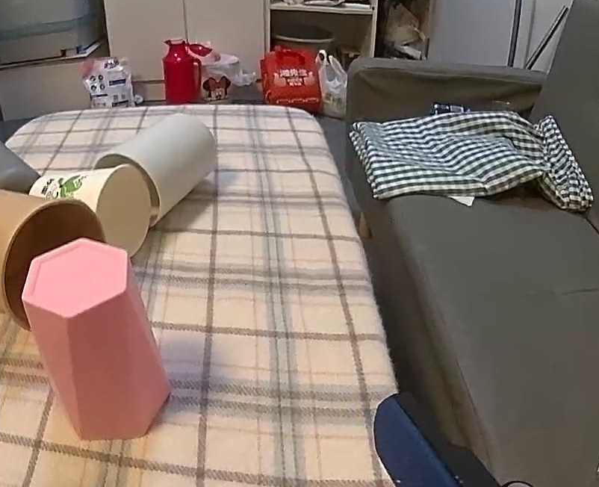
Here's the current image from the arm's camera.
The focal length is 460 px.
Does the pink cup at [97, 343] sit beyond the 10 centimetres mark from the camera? yes
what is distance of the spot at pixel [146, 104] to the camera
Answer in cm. 194.9 centimetres
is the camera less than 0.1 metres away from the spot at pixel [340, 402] no
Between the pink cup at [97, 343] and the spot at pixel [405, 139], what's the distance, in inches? 36.2 inches
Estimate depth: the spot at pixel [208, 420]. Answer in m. 0.239 metres
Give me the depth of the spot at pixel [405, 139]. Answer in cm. 99.6 centimetres
